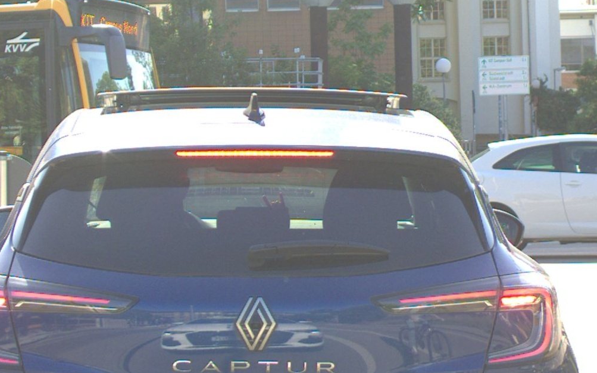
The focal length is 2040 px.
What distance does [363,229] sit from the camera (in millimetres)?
4913

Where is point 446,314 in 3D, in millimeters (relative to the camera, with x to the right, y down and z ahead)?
(368, 317, 5060)

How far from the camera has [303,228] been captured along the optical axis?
4.94 meters

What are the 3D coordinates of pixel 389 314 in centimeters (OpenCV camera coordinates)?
(22, 30, 489)

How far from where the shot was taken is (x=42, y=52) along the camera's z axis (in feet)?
68.2

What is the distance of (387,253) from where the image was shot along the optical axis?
4935mm

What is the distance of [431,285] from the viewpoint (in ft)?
16.5

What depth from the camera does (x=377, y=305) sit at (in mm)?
4939

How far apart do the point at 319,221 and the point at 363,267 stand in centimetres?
17

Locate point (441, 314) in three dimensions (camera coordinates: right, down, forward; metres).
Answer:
(0.35, 0.31, 5.00)

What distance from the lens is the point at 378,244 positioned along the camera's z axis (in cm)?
497

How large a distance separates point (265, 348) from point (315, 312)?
18 centimetres

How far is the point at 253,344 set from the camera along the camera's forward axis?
4.79 metres

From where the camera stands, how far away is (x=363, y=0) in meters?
67.1
